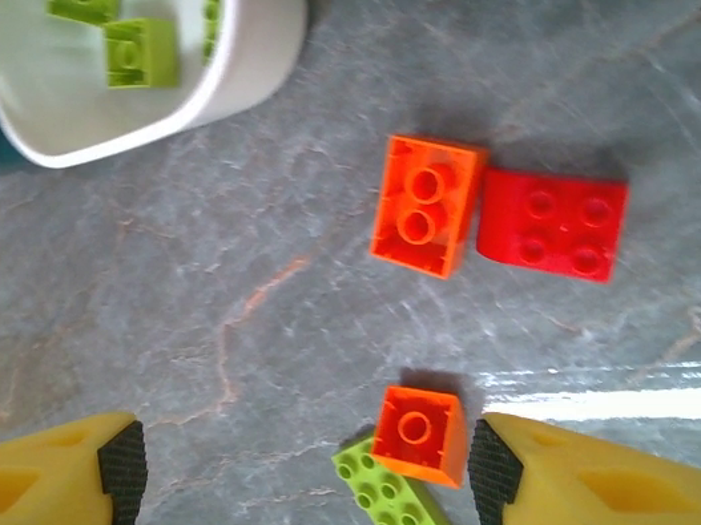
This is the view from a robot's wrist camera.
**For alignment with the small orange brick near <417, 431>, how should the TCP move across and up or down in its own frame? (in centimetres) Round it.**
right by 5 and down by 9

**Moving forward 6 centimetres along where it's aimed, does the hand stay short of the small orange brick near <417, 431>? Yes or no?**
yes

